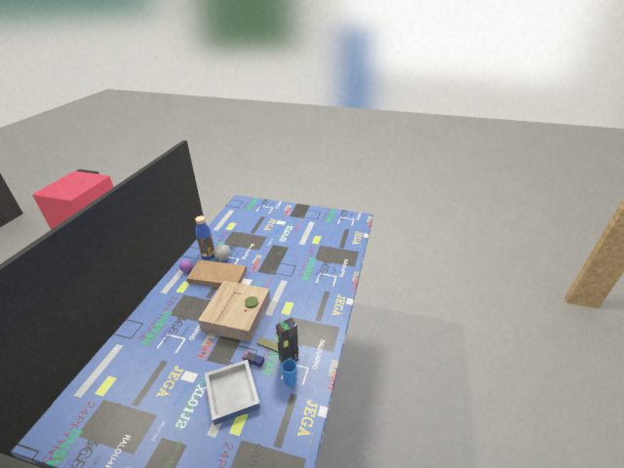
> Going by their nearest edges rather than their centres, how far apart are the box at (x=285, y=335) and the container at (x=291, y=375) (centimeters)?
2.0
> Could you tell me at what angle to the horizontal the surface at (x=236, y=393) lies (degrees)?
0
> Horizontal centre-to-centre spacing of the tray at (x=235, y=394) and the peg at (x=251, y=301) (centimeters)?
24.8
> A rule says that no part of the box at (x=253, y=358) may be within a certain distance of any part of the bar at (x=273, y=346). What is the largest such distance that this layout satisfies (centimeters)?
3.6
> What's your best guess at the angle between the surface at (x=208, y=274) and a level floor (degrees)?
0
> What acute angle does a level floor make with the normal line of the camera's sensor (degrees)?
36
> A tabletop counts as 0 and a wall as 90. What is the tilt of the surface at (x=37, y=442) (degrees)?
0
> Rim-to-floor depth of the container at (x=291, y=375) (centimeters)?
5.5
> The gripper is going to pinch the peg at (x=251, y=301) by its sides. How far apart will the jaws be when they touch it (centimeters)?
3.9
